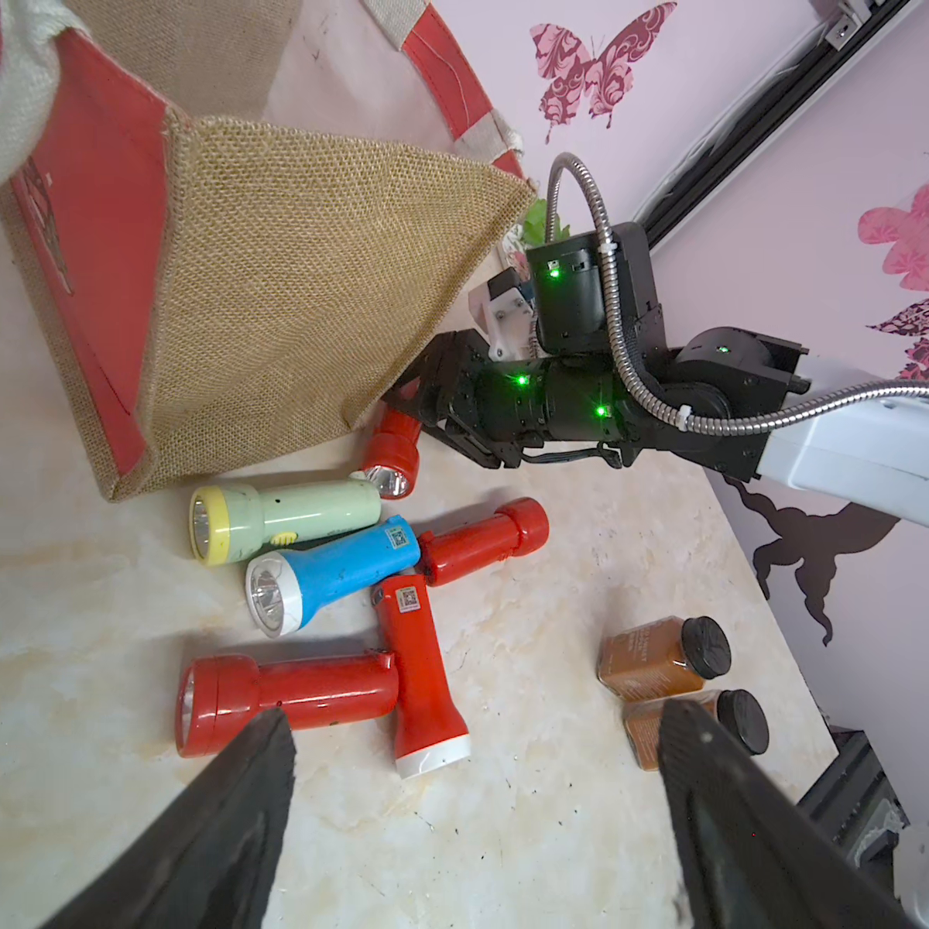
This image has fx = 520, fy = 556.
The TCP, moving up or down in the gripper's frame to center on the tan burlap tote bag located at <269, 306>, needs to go 3.2 centimetres up.
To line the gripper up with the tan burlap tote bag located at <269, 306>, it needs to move 9.6 centimetres left.
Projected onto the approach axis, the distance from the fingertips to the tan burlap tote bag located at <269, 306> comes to 18.6 centimetres.
